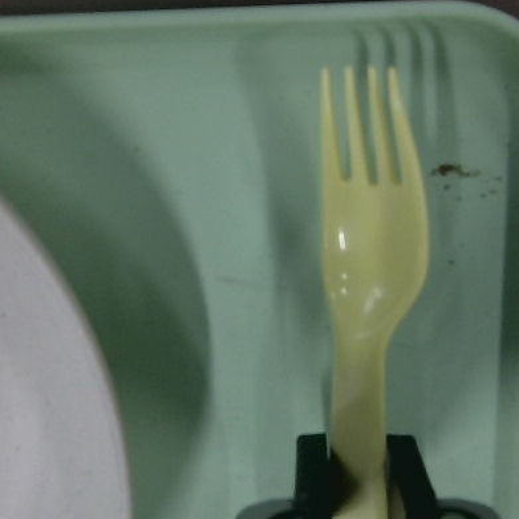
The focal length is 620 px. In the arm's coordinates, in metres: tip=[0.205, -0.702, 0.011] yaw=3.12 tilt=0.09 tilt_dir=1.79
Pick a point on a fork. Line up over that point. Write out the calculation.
Fork: pixel (374, 205)
Where the gripper would land: (356, 476)
Gap right in the picture ≈ 0.004 m
Gap up in the picture ≈ 0.071 m
Picture right, in the arm's axes = (cos(yaw), sin(yaw)) = (cos(3.12), sin(3.12)) = (-1.000, 0.022)
Picture up, in the arm's axes = (-sin(yaw), cos(yaw)) = (-0.022, -1.000)
Move = gap right × picture right + gap up × picture up = 0.004 × (-1.000, 0.022) + 0.071 × (-0.022, -1.000) = (-0.006, -0.071) m
Target = tip + move = (0.205, -0.702) + (-0.006, -0.071) = (0.199, -0.773) m
Length of the move = √((-0.006)² + (-0.071)²) = 0.071 m
Lined up before the move (within 0.02 m)? 0.071 ≥ 0.02, so no
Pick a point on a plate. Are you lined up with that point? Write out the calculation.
Plate: pixel (5, 474)
Where the gripper would land: (356, 476)
Gap right in the picture ≈ -0.092 m
Gap up in the picture ≈ 0.002 m
Picture right, in the arm's axes = (cos(yaw), sin(yaw)) = (cos(3.12), sin(3.12)) = (-1.000, 0.022)
Picture up, in the arm's axes = (-sin(yaw), cos(yaw)) = (-0.022, -1.000)
Move = gap right × picture right + gap up × picture up = -0.092 × (-1.000, 0.022) + 0.002 × (-0.022, -1.000) = (0.092, -0.004) m
Target = tip + move = (0.205, -0.702) + (0.092, -0.004) = (0.297, -0.706) m
Length of the move = √(0.092² + (-0.004)²) = 0.092 m
Lined up (within 0.02 m)? 0.092 ≥ 0.02, so no
